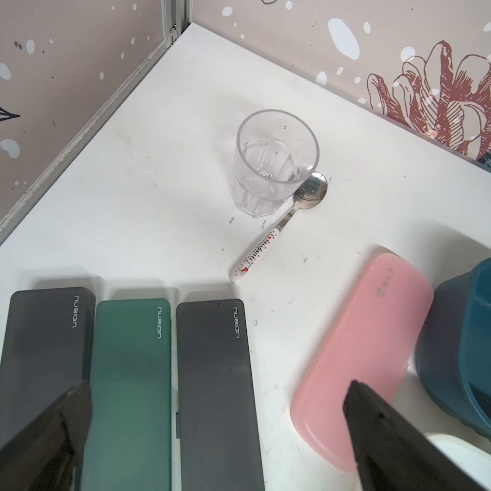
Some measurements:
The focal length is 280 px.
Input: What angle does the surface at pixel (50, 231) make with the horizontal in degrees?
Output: 0
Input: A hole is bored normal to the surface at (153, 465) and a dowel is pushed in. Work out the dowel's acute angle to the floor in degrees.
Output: 87
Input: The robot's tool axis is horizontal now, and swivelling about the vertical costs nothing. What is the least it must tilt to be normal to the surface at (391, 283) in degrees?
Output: 88
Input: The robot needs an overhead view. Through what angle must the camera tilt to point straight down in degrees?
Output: 24
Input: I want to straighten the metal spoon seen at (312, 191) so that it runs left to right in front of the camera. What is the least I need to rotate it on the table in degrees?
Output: 45
